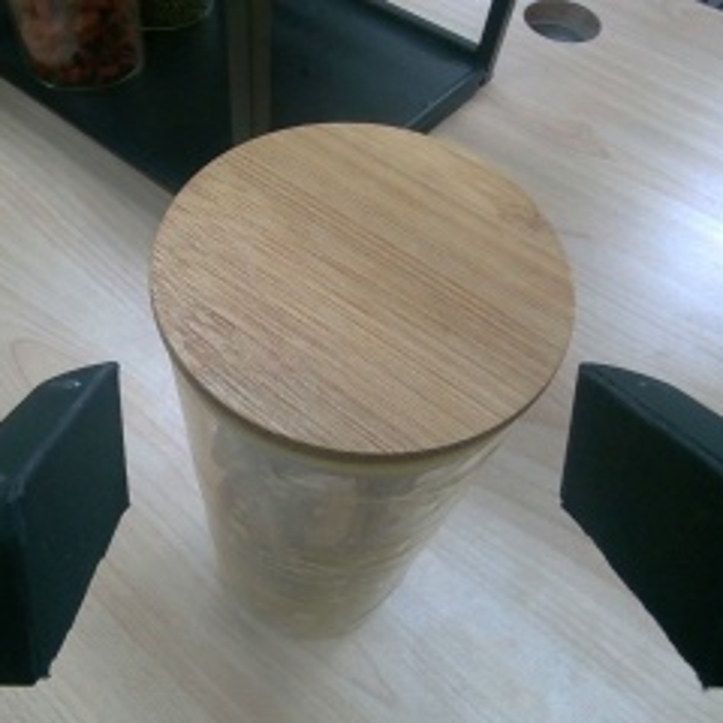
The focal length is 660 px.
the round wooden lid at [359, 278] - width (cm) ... 6.6
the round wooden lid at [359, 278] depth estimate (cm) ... 10.4
